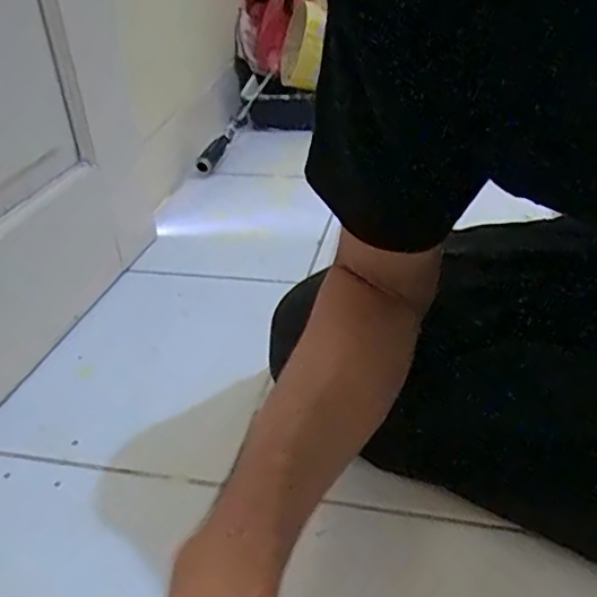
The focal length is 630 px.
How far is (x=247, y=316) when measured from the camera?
68.0cm

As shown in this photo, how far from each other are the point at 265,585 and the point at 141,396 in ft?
1.172

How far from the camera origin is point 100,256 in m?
0.728

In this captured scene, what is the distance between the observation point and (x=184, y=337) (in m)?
0.667

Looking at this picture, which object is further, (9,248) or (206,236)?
(206,236)

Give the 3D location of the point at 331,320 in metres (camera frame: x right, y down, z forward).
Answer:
(0.021, 0.014, 0.395)

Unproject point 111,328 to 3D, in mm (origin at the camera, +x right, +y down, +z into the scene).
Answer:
(-204, 33, 689)

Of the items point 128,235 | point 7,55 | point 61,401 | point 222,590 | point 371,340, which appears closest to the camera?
point 222,590

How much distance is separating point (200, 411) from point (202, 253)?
11.20 inches

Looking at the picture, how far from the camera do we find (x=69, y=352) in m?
0.658

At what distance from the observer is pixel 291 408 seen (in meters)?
0.347

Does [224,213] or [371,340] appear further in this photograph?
[224,213]

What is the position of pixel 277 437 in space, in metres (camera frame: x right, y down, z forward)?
(-0.011, 0.073, 0.331)

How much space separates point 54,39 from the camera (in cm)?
60.6

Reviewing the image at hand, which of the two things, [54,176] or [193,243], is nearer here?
[54,176]

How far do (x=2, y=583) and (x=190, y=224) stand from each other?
0.536m

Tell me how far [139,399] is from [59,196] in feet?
0.731

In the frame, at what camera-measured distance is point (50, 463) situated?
53.7 centimetres

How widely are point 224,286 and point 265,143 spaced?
1.359 ft

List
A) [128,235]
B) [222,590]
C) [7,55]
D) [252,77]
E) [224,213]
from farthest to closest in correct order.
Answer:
1. [252,77]
2. [224,213]
3. [128,235]
4. [7,55]
5. [222,590]

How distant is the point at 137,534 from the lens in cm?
48.1

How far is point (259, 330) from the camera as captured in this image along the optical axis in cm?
66.2

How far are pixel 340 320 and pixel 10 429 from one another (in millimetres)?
354
